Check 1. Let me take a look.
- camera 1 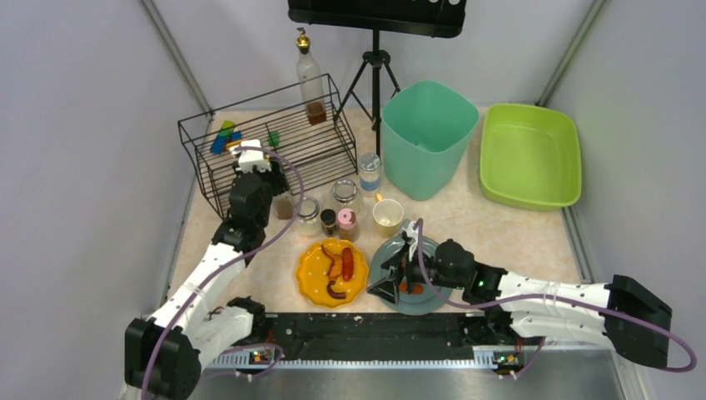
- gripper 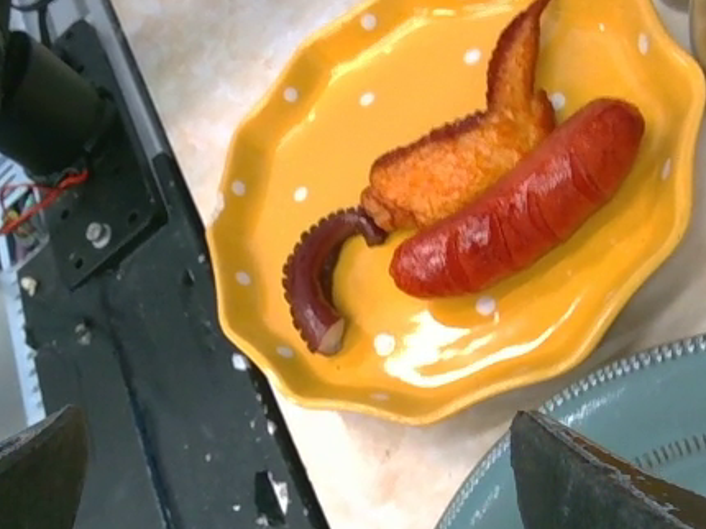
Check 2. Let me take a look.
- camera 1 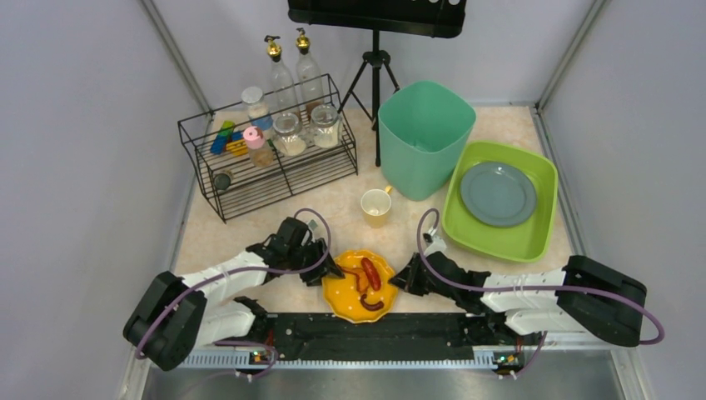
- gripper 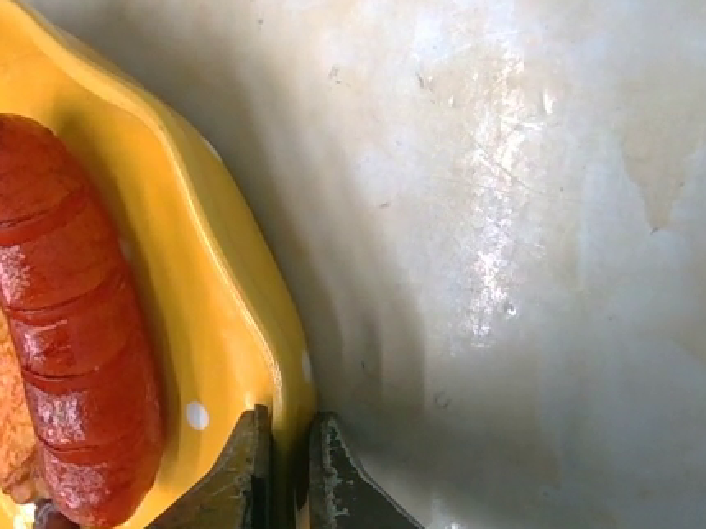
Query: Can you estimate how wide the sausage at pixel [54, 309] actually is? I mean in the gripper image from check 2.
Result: 0.028 m
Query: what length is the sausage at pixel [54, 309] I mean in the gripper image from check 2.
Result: 0.091 m
